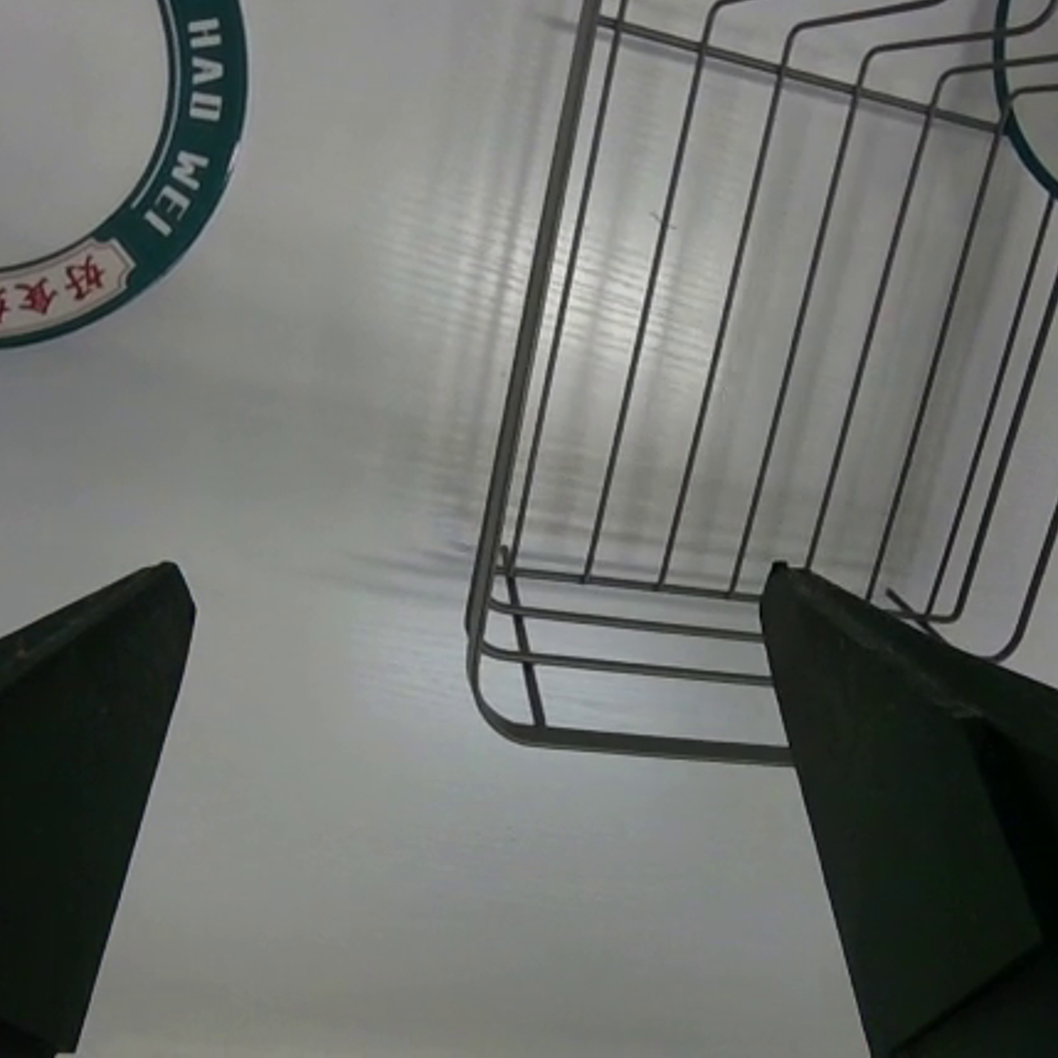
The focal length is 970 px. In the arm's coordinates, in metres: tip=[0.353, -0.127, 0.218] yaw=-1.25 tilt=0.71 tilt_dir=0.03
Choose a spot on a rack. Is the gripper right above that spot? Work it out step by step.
Rack: at (820, 341)
Going straight down, the gripper lands at: (356, 408)
Offset right in the image: about 0.180 m
Offset up in the image: about 0.020 m
Image right, in the arm's axes = (cos(yaw), sin(yaw)) = (cos(-1.25), sin(-1.25)) = (0.315, -0.949)
Image up, in the arm's axes = (-sin(yaw), cos(yaw)) = (0.949, 0.315)
Move = offset right * image right + offset up * image up = 0.180 * (0.315, -0.949) + 0.020 * (0.949, 0.315) = (0.076, -0.165) m
New position = tip + move = (0.353, -0.127) + (0.076, -0.165) = (0.429, -0.292) m
Distance to move = sqrt(0.076^2 + (-0.165)^2) = 0.182 m
Lined up (within 0.02 m)? 0.182 >= 0.02, so no
